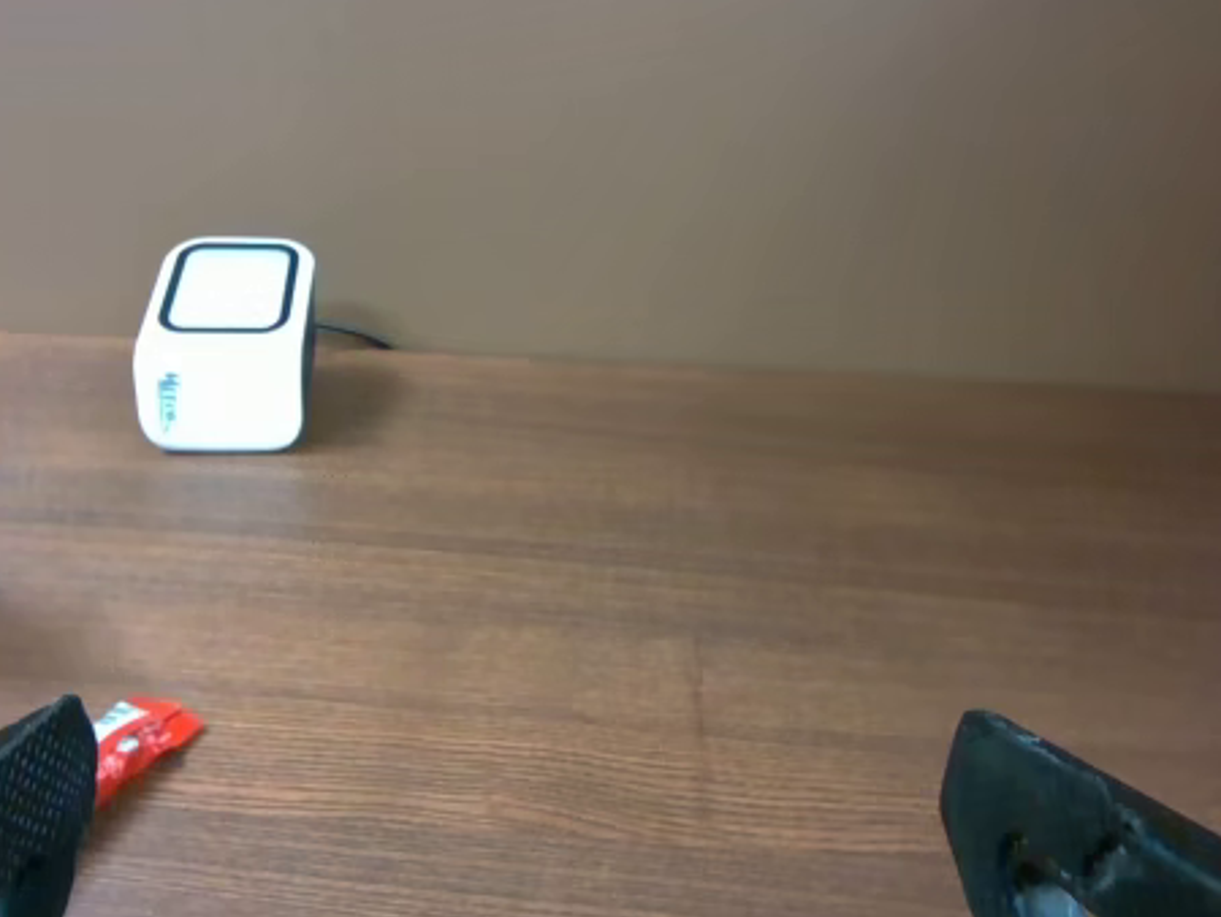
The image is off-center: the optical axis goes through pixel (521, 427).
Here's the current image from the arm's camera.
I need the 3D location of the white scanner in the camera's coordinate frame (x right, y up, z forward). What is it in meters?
(-0.161, 0.049, 0.476)

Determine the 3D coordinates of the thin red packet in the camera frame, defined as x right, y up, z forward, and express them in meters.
(-0.130, -0.104, 0.304)

